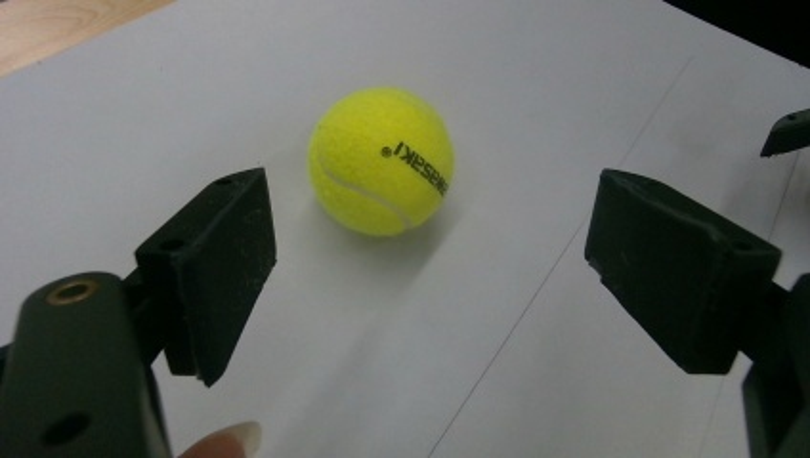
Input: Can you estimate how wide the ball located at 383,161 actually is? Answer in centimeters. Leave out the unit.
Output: 6.2
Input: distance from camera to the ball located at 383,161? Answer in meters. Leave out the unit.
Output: 0.162
